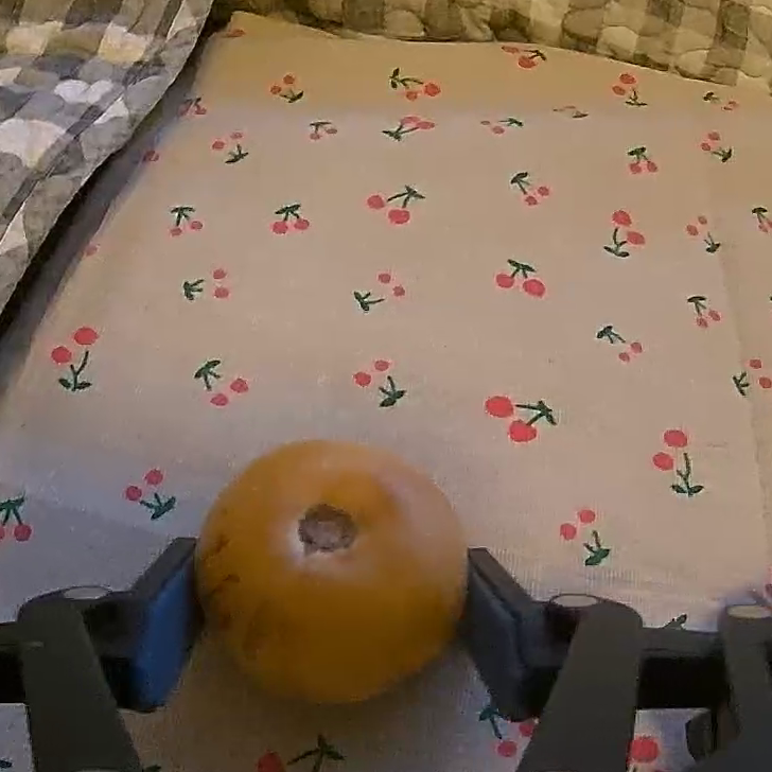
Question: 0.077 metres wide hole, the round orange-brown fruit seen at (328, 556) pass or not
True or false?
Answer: True.

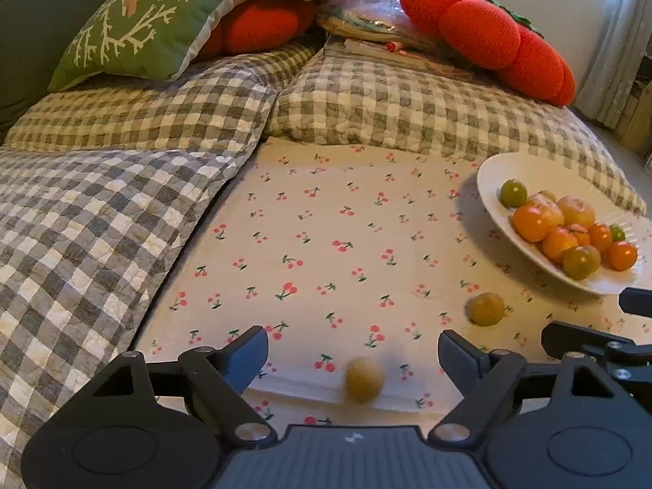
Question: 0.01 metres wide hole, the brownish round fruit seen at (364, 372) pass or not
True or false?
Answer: False.

